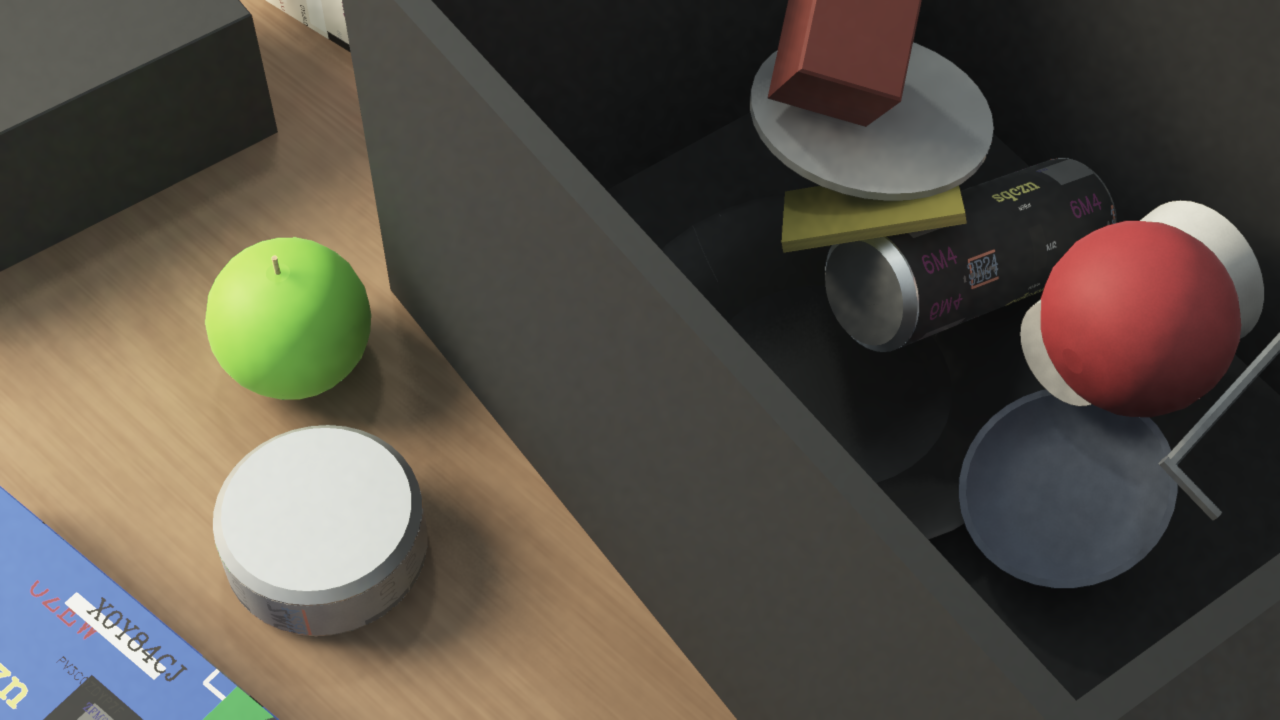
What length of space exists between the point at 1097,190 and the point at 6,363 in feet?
1.61

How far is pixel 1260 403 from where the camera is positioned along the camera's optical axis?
0.86 m

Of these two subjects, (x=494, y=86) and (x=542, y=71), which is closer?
(x=494, y=86)

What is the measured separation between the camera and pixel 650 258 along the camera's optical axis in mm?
630

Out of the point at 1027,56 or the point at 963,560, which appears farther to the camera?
the point at 1027,56

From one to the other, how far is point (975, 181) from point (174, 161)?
38.2 cm

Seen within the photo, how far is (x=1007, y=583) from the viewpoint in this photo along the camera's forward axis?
808 mm

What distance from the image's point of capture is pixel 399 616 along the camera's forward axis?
2.628 feet

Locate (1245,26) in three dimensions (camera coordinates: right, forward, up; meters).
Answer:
(0.238, 0.765, 0.131)

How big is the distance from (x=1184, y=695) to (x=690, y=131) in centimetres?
44.4

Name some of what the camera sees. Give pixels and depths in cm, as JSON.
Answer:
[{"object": "tile", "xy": [861, 216], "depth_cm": 79.3}, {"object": "can", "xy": [321, 530], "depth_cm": 78.4}]

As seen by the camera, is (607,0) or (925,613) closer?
(925,613)

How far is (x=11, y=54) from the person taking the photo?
872mm

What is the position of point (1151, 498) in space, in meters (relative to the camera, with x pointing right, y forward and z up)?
(0.206, 0.782, -0.056)

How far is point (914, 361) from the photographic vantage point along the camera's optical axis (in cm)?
86.7

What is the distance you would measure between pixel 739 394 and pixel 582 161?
1.037ft

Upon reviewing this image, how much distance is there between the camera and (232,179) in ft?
3.07

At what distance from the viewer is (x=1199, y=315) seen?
0.69 metres
